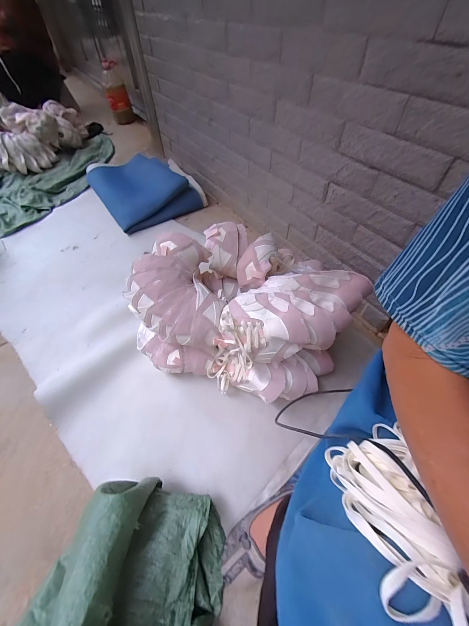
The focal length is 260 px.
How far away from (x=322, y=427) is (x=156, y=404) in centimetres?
43.8

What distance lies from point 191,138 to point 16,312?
1.11 meters

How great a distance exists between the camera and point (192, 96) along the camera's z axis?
1120 mm

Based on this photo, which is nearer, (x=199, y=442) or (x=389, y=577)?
(x=389, y=577)

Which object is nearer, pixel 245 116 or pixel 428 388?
pixel 428 388

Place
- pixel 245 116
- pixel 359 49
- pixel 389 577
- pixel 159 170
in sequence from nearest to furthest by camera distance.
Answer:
pixel 389 577 < pixel 359 49 < pixel 245 116 < pixel 159 170

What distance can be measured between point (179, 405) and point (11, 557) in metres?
0.45

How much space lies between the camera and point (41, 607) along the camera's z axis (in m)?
0.42

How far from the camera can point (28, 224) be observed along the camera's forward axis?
132.5 centimetres

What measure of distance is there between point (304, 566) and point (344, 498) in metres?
0.07

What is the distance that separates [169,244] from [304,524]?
1.909 ft

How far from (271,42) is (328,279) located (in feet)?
2.26

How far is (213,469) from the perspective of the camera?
0.61 meters

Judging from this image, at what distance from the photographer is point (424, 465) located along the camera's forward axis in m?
0.18

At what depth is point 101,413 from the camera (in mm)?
689

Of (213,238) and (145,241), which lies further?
(145,241)

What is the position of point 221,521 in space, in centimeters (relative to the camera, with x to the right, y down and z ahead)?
(-2.7, 44.0, 54.2)

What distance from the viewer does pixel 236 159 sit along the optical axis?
102.0cm

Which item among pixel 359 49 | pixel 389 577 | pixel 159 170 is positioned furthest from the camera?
pixel 159 170

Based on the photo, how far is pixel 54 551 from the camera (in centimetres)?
53.8

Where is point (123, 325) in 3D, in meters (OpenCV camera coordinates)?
(-0.370, 0.041, 0.856)

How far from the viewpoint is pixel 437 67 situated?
0.42 meters

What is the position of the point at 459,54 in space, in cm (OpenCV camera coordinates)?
(34.6, -39.6, 39.4)
